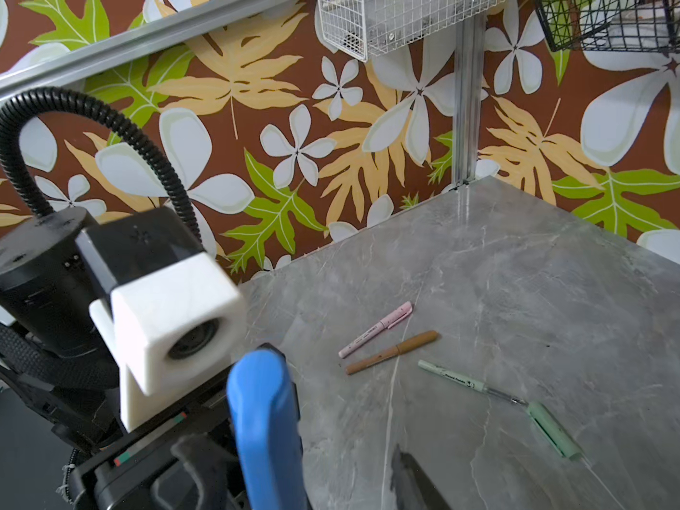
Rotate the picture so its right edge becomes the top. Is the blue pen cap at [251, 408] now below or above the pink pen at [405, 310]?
below
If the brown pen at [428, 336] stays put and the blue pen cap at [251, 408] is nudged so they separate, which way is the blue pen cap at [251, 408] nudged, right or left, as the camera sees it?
left
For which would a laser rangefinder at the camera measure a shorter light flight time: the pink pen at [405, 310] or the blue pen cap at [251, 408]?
the blue pen cap
